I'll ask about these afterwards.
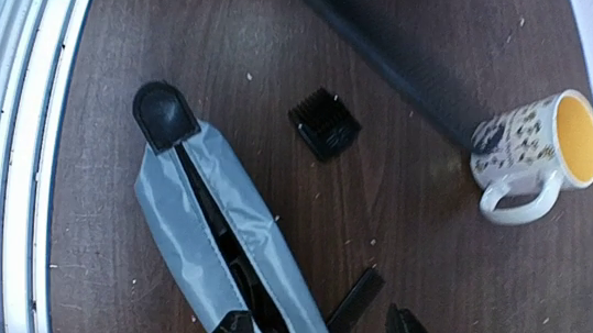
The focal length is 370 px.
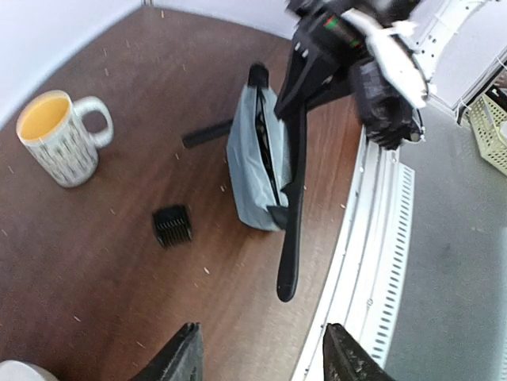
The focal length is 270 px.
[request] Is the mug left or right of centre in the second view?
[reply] left
